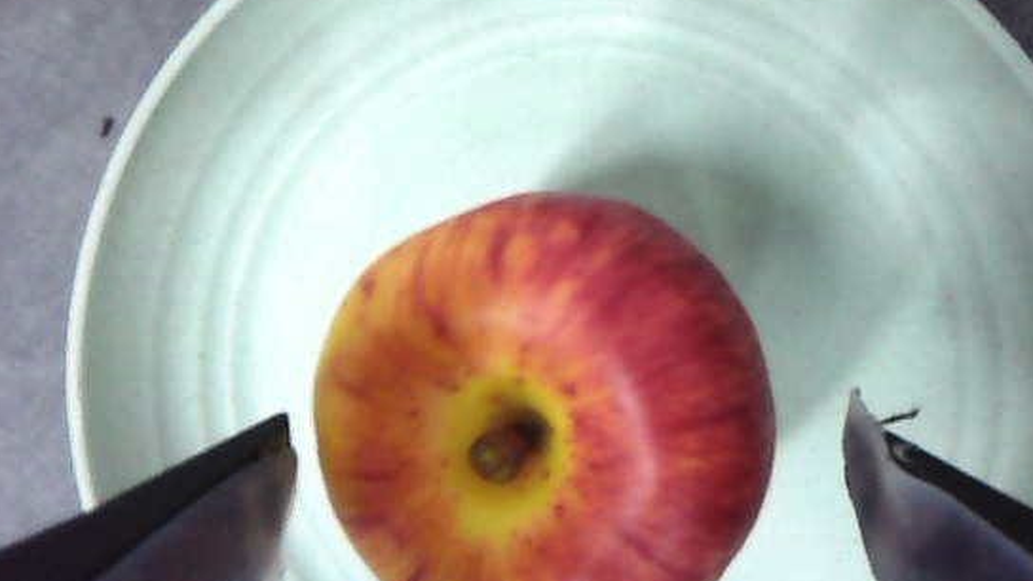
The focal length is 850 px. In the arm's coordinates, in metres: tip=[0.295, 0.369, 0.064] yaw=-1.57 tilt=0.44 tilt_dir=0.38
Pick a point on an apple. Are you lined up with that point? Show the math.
Apple: at (544, 428)
Going straight down, the gripper lands at: (576, 437)
Error right in the image: about -0.004 m
Error up in the image: about 0.003 m
Image right, in the arm's axes = (cos(yaw), sin(yaw)) = (cos(-1.57), sin(-1.57)) = (0.001, -1.000)
Image up, in the arm's axes = (-sin(yaw), cos(yaw)) = (1.000, 0.001)
Move = error right * image right + error up * image up = -0.004 * (0.001, -1.000) + 0.003 * (1.000, 0.001) = (0.003, 0.004) m
New position = tip + move = (0.295, 0.369) + (0.003, 0.004) = (0.298, 0.373) m
Distance to move = sqrt(0.003^2 + 0.004^2) = 0.005 m
Lined up (within 0.02 m)? 0.005 < 0.02, so yes
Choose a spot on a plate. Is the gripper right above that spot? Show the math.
Plate: at (864, 122)
Going straight down, the gripper lands at: (576, 437)
Error right in the image: about 0.051 m
Error up in the image: about 0.059 m
Image right, in the arm's axes = (cos(yaw), sin(yaw)) = (cos(-1.57), sin(-1.57)) = (0.001, -1.000)
Image up, in the arm's axes = (-sin(yaw), cos(yaw)) = (1.000, 0.001)
Move = error right * image right + error up * image up = 0.051 * (0.001, -1.000) + 0.059 * (1.000, 0.001) = (0.059, -0.051) m
New position = tip + move = (0.295, 0.369) + (0.059, -0.051) = (0.354, 0.318) m
Distance to move = sqrt(0.059^2 + (-0.051)^2) = 0.078 m
Lined up (within 0.02 m)? 0.078 >= 0.02, so no
